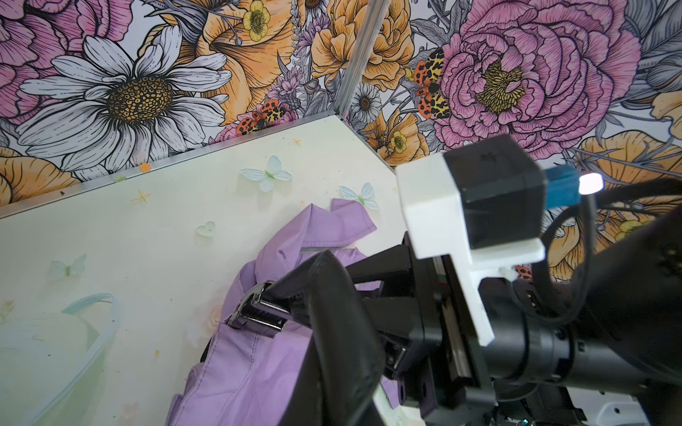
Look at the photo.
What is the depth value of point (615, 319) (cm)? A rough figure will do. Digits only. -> 11
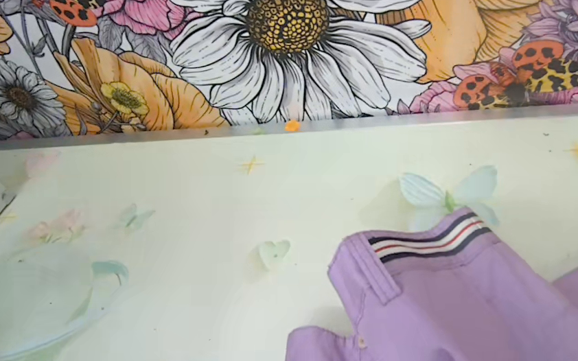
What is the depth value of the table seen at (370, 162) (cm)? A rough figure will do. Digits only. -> 53
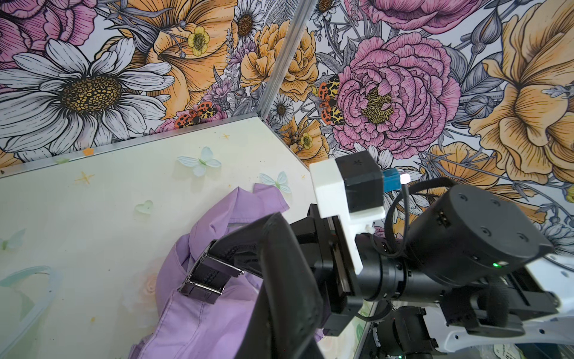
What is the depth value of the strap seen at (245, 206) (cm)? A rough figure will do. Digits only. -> 51
